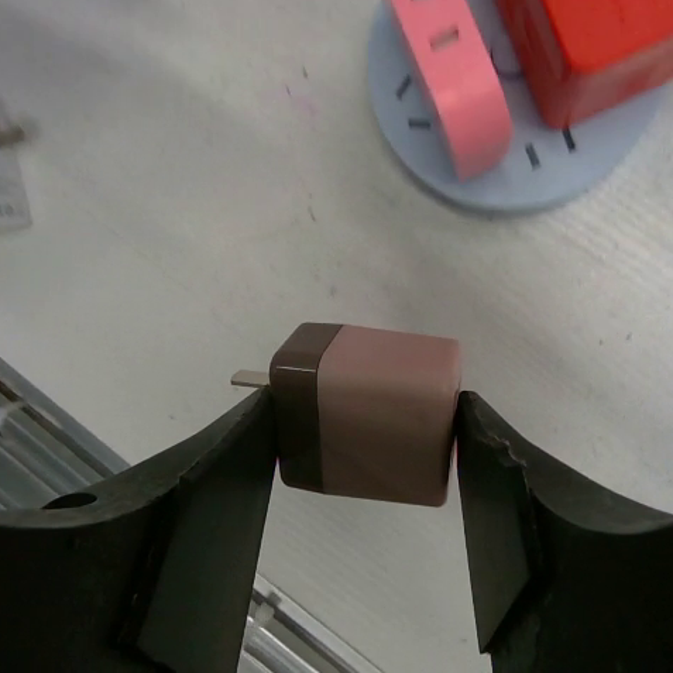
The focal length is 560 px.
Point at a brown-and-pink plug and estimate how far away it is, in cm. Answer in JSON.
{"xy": [377, 405], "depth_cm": 12.8}
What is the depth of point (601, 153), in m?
0.181
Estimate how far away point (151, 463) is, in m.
0.094
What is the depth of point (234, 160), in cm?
23.8
